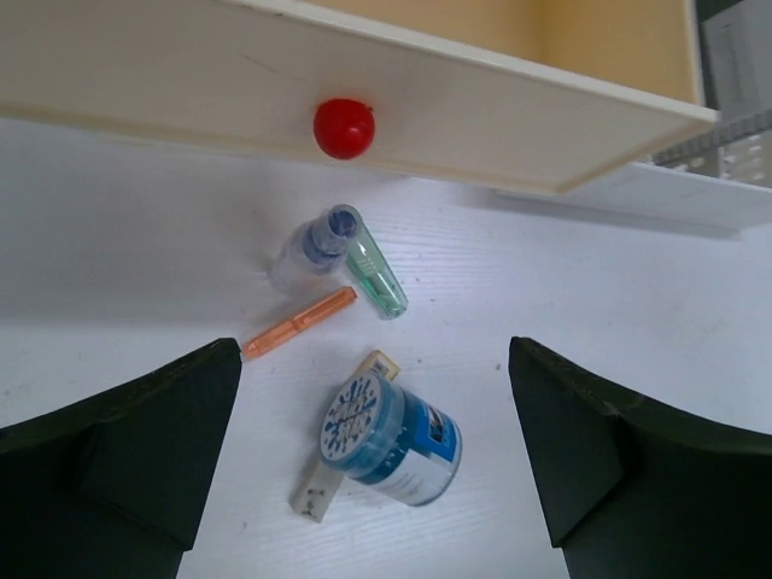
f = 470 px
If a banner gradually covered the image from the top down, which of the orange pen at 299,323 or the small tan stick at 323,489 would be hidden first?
the orange pen
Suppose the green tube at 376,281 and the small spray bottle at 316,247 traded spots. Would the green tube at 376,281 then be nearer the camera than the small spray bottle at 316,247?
yes
